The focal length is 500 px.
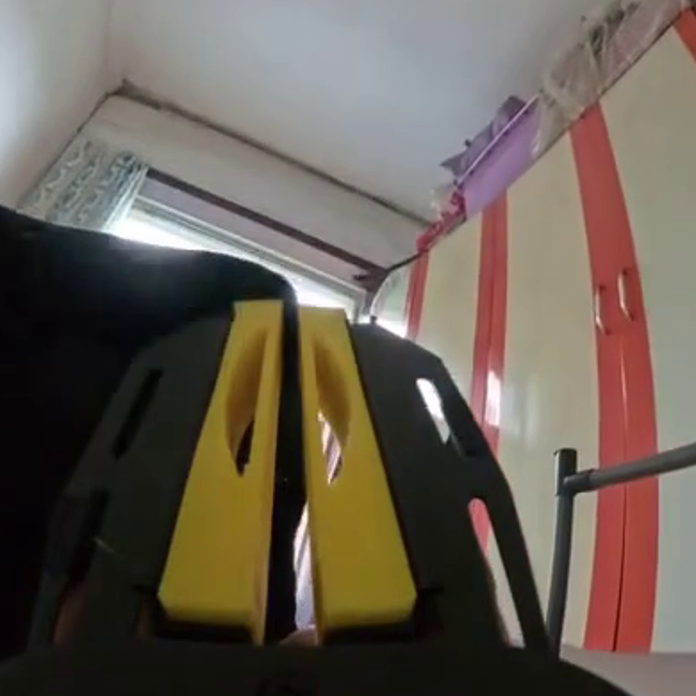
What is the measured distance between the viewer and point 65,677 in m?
0.045

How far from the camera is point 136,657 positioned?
0.048 metres

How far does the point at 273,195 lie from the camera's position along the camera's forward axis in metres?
3.265

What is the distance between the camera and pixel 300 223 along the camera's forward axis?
3.296 meters
